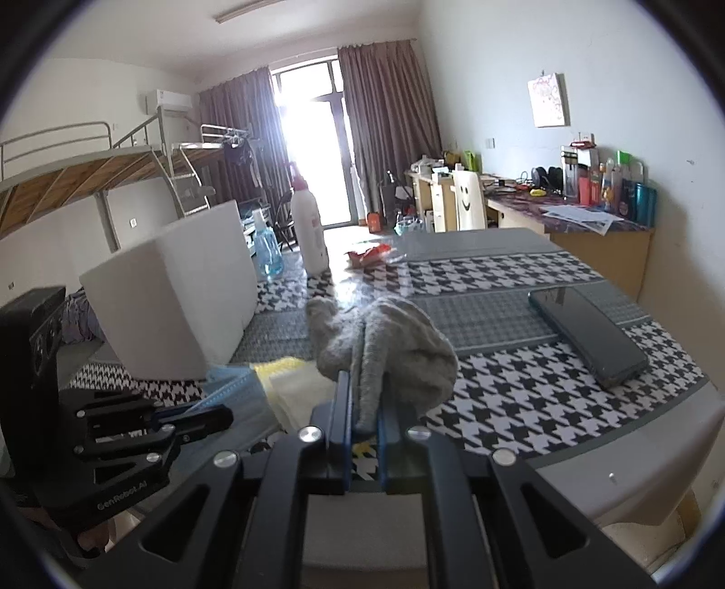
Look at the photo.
### Nearer to camera: the surface at [411, 145], or the surface at [514, 94]? Tell me briefly.
The surface at [514, 94], by the look of it.

### Which of the surface at [467, 410] and the surface at [425, 150] is at the greater distance from the camera? Tell me briefly.
It's the surface at [425, 150].

### Depth reading at the surface at [419, 214]? (Unit: feet) Tell me briefly.
It's roughly 9.2 feet from the lens.

### Is the surface at [270, 326] more remote from the camera than the surface at [290, 238]?
No

### If you stretched a string from the surface at [411, 145] straight to the surface at [290, 238], how long would it be? (Unit: feet) Tell me briefly.
Roughly 6.7 feet.

